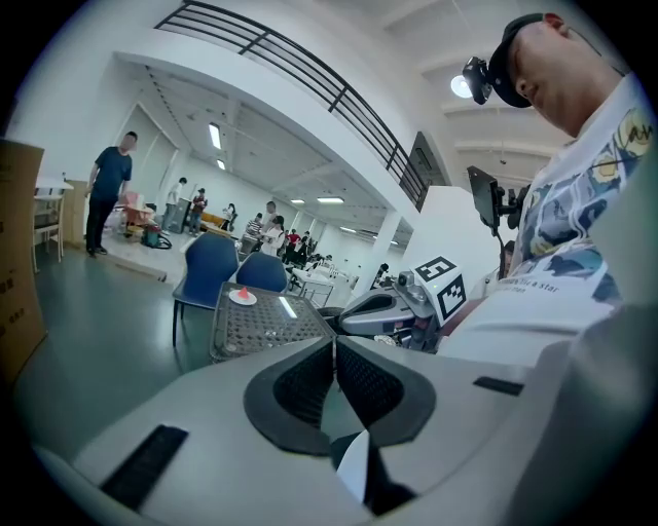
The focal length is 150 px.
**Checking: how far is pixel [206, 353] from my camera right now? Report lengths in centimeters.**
~90.4 centimeters

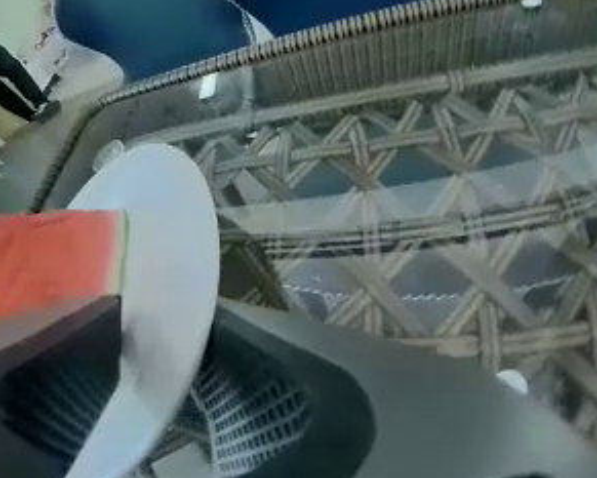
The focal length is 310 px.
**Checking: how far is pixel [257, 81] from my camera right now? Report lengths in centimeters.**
~18.4 centimeters

